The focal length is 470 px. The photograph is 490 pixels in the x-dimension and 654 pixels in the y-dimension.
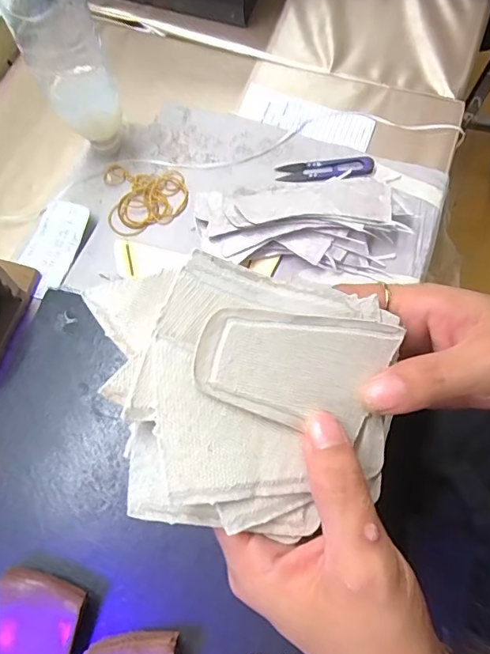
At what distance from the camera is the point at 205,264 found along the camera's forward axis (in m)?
0.18

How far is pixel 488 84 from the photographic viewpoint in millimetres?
1043

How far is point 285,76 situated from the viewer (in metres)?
0.56

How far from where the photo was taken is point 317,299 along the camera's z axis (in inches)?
7.70

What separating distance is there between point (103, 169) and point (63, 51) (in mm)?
131

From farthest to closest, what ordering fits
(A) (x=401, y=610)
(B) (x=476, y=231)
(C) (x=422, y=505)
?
(B) (x=476, y=231) → (C) (x=422, y=505) → (A) (x=401, y=610)

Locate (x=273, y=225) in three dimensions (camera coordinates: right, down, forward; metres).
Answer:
(0.027, -0.096, 0.444)

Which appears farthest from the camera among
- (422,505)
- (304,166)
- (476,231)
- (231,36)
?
(476,231)

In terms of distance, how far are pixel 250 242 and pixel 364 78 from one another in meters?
0.27

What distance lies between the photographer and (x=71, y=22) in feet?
1.21

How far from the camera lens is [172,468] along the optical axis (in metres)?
0.16

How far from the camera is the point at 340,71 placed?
558 millimetres

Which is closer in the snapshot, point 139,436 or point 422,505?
point 139,436

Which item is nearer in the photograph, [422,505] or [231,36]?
[422,505]

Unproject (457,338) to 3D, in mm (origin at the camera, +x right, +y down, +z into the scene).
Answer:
(95, 5, 207)

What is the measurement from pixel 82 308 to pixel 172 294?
0.939ft

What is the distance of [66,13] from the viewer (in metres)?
0.36

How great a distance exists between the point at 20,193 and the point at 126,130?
133 mm

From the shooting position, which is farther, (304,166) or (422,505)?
(304,166)

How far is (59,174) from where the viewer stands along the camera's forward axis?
514 millimetres

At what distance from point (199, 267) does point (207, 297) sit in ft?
0.04

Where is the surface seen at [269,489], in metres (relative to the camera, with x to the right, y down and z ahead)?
(0.009, 0.061, 0.176)

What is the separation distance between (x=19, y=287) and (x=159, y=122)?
0.792 feet
